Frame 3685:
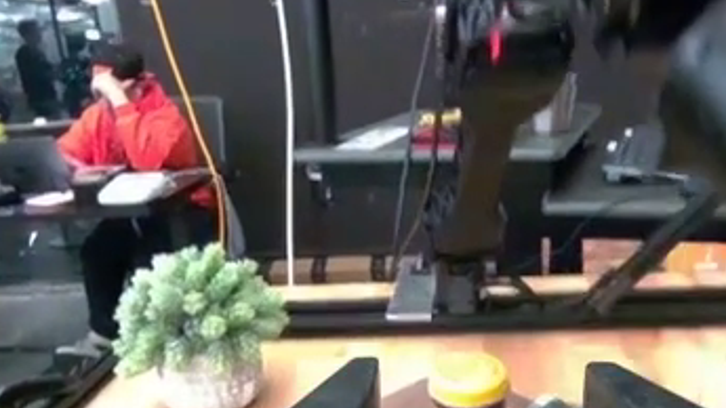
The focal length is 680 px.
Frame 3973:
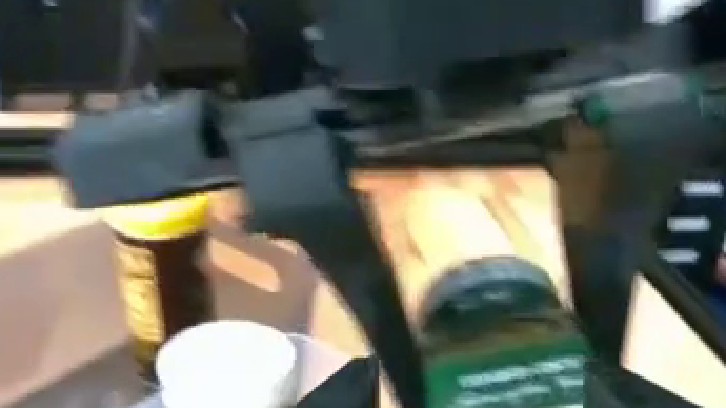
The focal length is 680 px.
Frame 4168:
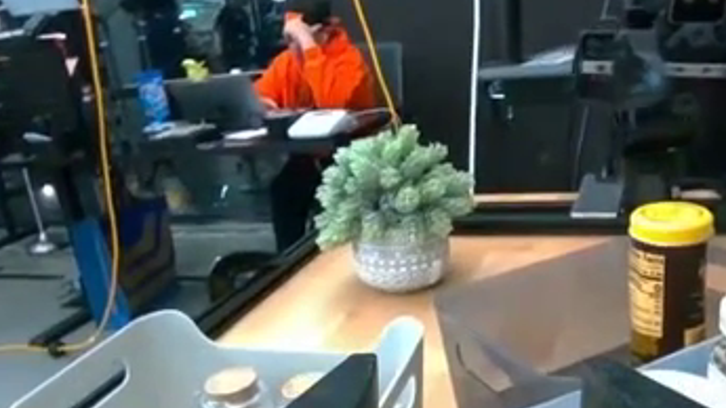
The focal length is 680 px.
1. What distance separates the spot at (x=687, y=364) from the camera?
12.3 in.
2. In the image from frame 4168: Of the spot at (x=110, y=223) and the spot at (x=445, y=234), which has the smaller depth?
The spot at (x=445, y=234).
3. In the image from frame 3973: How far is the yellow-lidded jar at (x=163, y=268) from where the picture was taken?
13.1 in.
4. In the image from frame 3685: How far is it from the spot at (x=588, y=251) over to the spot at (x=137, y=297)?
26.5 in.
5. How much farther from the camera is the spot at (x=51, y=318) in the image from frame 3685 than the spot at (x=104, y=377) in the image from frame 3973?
110.6 in.
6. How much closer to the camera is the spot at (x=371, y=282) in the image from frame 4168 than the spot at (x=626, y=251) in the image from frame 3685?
13.4 in.
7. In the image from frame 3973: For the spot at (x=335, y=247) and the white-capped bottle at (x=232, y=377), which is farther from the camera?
The white-capped bottle at (x=232, y=377).
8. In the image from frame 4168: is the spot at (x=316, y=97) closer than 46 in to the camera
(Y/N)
N.
